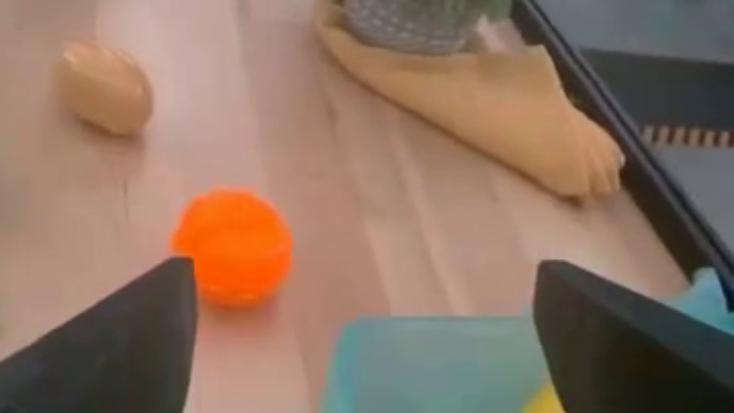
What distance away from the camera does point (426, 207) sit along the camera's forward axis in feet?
1.254

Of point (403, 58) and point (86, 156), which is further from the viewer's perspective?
point (403, 58)

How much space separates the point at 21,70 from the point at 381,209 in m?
0.218

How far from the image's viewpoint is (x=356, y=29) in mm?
440

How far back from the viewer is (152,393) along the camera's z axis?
83 mm

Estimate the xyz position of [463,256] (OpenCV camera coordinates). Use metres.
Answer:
(0.050, 0.026, 0.365)

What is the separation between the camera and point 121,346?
75mm

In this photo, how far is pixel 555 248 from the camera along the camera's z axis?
0.392 metres

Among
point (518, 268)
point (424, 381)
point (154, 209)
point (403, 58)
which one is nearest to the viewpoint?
point (424, 381)

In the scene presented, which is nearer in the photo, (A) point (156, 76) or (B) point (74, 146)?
(B) point (74, 146)

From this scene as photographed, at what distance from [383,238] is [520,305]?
0.256 feet

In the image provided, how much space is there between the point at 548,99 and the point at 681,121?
2.079 metres

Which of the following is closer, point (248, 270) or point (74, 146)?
point (248, 270)

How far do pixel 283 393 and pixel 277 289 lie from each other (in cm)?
5.2

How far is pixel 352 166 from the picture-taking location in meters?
0.386

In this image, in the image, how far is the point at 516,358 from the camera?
268mm

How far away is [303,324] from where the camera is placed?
0.303m

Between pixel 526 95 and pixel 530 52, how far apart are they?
1.72 inches

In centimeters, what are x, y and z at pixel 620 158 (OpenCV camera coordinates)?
(15.3, -3.0, 42.5)

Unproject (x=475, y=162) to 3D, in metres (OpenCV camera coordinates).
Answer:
(0.066, -0.028, 0.424)

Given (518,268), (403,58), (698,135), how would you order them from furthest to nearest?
(698,135) > (403,58) > (518,268)

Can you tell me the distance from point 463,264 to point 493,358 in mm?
100

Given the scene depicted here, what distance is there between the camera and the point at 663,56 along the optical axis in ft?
8.579
